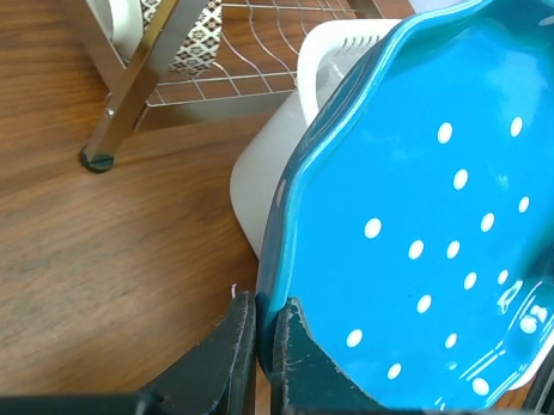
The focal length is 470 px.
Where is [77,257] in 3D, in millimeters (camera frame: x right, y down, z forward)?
(-135, 34, 318)

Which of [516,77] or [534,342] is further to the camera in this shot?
[534,342]

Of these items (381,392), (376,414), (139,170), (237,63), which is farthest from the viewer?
(237,63)

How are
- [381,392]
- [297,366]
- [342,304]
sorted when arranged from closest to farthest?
[297,366], [342,304], [381,392]

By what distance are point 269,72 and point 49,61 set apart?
8.77 inches

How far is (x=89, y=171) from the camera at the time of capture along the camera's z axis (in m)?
0.349

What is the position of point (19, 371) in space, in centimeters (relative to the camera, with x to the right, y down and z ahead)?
(-14.9, 9.5, 27.1)

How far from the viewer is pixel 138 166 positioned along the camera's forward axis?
0.375 meters

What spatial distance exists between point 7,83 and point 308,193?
29.7 centimetres

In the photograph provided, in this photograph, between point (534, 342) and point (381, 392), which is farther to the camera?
point (534, 342)

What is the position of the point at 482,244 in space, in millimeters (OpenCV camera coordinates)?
(92, 16, 203)

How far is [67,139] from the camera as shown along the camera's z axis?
35.0 centimetres

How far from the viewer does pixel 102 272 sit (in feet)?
1.060

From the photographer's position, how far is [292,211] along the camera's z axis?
4.85 inches

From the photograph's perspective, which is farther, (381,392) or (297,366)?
(381,392)

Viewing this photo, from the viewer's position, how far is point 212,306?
36.0 cm

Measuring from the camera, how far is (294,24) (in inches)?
22.70

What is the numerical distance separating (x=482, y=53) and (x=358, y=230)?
7.8cm

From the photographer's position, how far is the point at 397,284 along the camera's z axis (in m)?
0.180

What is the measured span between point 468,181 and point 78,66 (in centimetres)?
32.5

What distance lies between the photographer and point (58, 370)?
28.2 centimetres

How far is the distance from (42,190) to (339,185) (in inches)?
9.88

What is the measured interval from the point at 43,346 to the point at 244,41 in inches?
14.27
